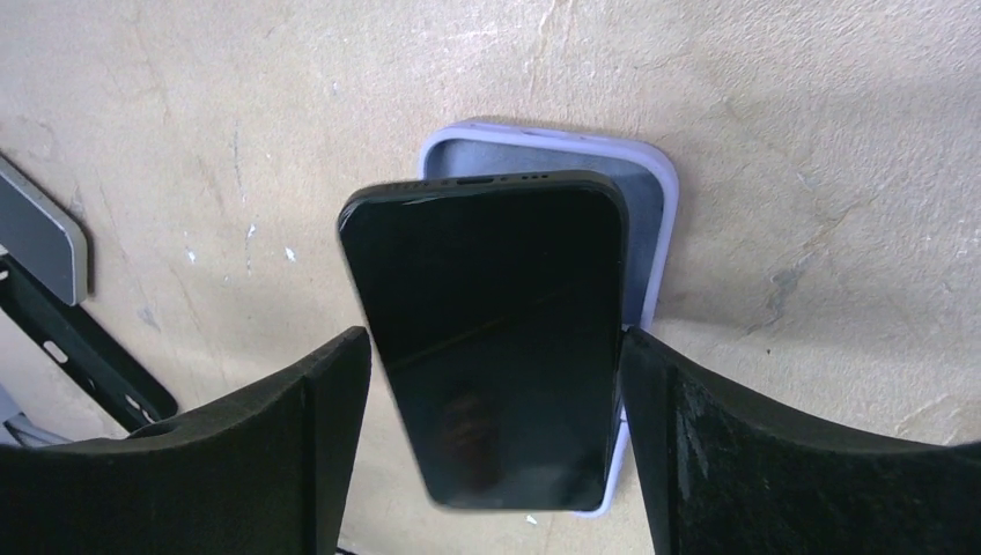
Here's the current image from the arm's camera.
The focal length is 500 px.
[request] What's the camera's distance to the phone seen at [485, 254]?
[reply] 12.9 centimeters
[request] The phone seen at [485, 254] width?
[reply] 7.1 centimeters
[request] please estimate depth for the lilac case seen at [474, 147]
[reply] 15.1 centimeters
